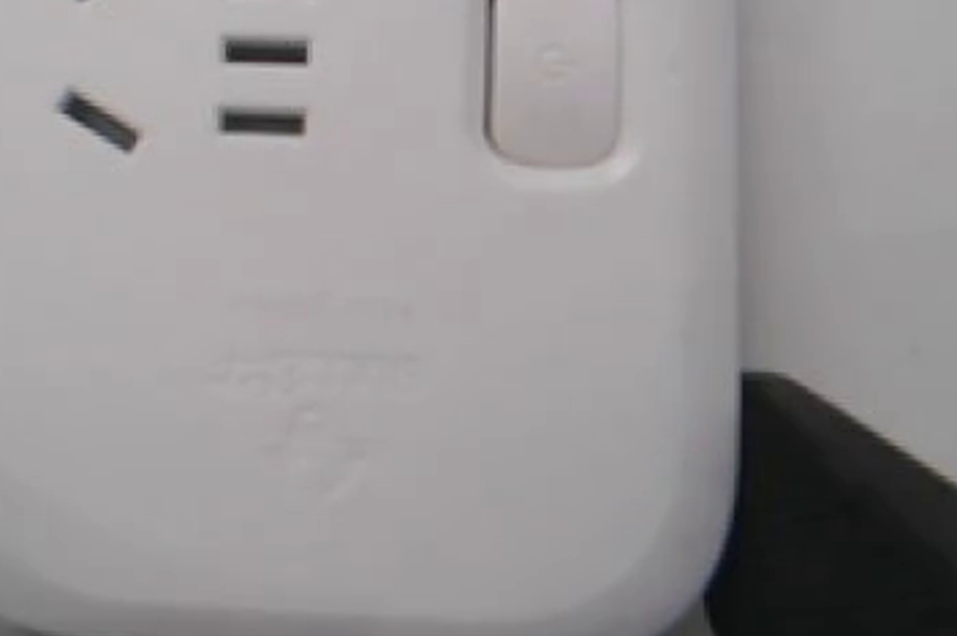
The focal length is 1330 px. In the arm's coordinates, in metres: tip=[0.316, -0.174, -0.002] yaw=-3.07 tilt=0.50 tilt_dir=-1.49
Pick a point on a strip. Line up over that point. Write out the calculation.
Strip: at (308, 267)
Going straight down, the gripper lands at: (321, 532)
Error right in the picture ≈ 0.000 m
Error up in the picture ≈ 0.023 m
Picture right, in the arm's axes = (cos(yaw), sin(yaw)) = (cos(-3.07), sin(-3.07)) = (-0.997, -0.072)
Picture up, in the arm's axes = (-sin(yaw), cos(yaw)) = (0.072, -0.997)
Move = error right × picture right + error up × picture up = 0.000 × (-0.997, -0.072) + 0.023 × (0.072, -0.997) = (0.002, -0.023) m
Goal = tip + move = (0.316, -0.174) + (0.002, -0.023) = (0.318, -0.197) m
Length of the move = √(0.002² + (-0.023)²) = 0.023 m
Lined up already (within 0.02 m)? 0.023 ≥ 0.02, so no
